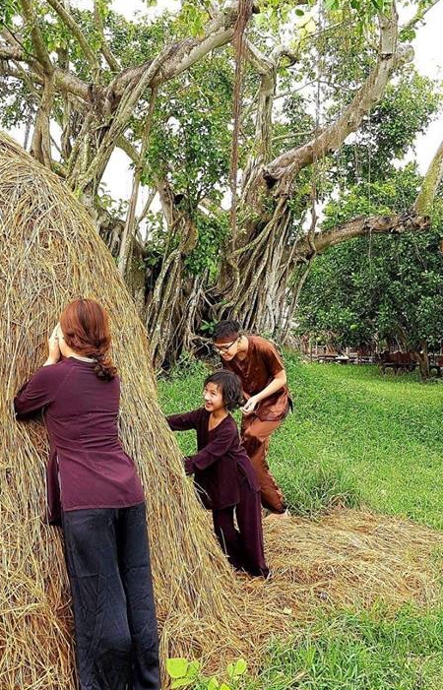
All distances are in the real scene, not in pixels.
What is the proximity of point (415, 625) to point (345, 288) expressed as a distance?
15.3 metres

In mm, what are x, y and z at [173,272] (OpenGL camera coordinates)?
(-615, 939, -10570)

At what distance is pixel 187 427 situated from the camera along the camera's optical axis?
4.47m

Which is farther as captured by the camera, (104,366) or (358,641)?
(358,641)

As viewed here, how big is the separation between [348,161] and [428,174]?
3634mm

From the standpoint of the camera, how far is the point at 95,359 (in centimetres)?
317

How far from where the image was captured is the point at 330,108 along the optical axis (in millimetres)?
12940

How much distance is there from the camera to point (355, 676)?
12.0 feet

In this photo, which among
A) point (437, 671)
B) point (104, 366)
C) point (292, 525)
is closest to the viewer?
point (104, 366)

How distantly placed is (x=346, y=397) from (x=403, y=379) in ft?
27.5

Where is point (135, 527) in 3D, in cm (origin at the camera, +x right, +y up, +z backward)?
(-33, -70, -319)

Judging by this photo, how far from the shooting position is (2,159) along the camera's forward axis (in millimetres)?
3585

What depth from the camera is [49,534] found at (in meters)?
3.17

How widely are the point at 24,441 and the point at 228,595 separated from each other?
147cm

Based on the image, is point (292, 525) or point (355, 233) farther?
point (355, 233)

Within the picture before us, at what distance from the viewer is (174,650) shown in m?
3.50

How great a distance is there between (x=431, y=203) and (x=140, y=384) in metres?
8.48

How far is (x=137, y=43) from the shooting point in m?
11.2

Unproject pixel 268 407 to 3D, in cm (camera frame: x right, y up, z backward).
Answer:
(32, -43, -562)

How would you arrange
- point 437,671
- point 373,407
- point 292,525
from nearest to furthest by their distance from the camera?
point 437,671, point 292,525, point 373,407

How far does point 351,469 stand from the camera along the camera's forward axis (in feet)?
24.3

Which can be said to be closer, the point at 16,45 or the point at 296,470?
the point at 296,470

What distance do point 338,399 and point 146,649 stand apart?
7.93 m
